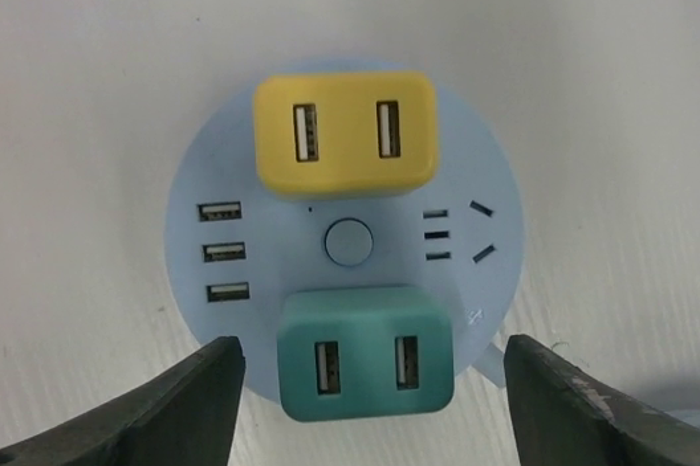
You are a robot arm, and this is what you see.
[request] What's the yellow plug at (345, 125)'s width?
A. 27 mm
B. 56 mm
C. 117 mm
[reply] A. 27 mm
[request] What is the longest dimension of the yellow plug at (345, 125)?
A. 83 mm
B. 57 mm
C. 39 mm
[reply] C. 39 mm
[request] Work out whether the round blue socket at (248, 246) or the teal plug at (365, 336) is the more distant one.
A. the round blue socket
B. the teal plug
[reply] A. the round blue socket
